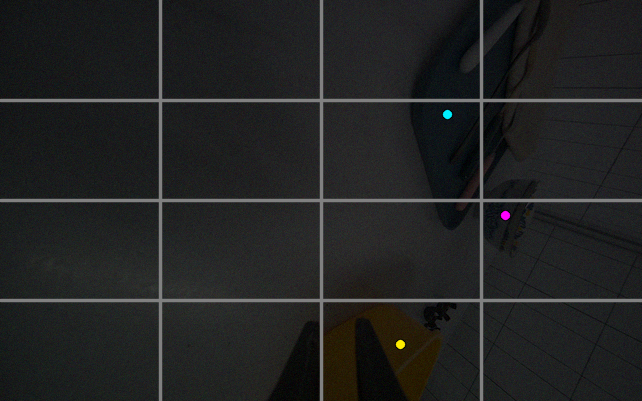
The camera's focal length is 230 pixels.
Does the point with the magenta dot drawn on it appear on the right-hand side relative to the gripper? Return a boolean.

True

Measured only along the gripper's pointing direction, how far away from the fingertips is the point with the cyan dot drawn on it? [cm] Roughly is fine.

Around 16 centimeters forward.

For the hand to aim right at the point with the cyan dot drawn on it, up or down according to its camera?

Direction: up.

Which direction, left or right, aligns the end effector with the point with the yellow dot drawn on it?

My answer: right.

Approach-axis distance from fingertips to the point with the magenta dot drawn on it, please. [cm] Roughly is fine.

22 centimeters more.

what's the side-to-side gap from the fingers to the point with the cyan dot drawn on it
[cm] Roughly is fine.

11 centimeters to the right, more or less.

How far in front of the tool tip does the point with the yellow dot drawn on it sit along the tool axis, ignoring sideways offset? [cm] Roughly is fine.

Approximately 6 centimeters.

